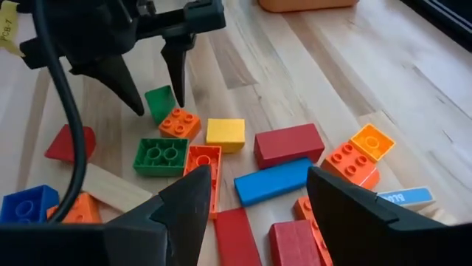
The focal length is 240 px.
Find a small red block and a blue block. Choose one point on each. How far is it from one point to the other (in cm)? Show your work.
Small red block: pixel (60, 151), depth ~ 22.8 cm
Blue block: pixel (274, 181), depth ~ 21.7 cm
Offset in the image plane ~ 20.6 cm
Depth offset = 22.8 - 21.7 = 1.1 cm
Distance = sqrt(offset in the image plane**2 + depth offset**2) = sqrt(20.6**2 + 1.1**2) = 20.6 cm
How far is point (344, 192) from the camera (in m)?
0.077
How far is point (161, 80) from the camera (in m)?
0.312
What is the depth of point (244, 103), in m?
0.291
